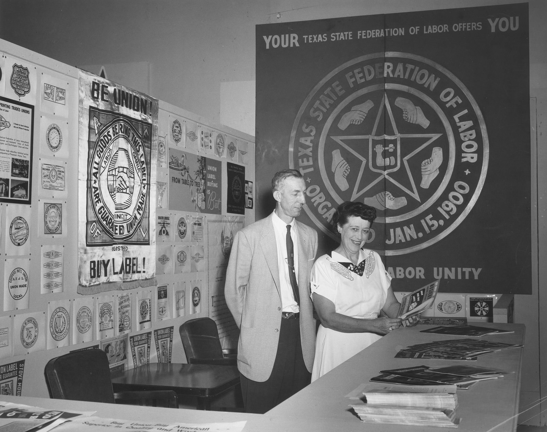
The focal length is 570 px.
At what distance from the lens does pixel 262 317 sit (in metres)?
3.09

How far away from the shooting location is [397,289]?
4.32 meters

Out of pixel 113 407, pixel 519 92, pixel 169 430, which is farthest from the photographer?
pixel 519 92

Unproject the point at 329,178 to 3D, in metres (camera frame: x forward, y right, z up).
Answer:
(4.46, 0.44, 0.29)

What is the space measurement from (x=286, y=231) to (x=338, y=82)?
1.71 meters

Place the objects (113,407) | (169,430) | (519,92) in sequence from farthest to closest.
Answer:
(519,92), (113,407), (169,430)

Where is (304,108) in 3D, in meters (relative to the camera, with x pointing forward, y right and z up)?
(4.54, 0.25, 0.86)

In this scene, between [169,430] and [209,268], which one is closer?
[169,430]

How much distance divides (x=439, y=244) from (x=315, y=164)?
3.68ft

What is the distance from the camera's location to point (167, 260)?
3.76 meters

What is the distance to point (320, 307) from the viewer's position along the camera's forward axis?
297cm

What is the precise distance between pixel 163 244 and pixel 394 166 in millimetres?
1846

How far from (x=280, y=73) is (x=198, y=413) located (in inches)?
138

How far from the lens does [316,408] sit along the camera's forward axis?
1639mm

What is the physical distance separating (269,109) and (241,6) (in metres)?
1.24

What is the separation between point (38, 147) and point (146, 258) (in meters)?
1.06

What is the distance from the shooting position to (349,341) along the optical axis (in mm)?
2959

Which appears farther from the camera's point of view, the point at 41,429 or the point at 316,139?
the point at 316,139

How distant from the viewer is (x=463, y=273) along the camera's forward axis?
4188 millimetres

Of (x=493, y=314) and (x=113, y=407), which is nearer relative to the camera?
(x=113, y=407)

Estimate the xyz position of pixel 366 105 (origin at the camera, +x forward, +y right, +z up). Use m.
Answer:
(4.41, 0.72, 0.86)

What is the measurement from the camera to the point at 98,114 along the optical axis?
308 centimetres

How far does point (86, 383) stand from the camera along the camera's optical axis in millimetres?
2482
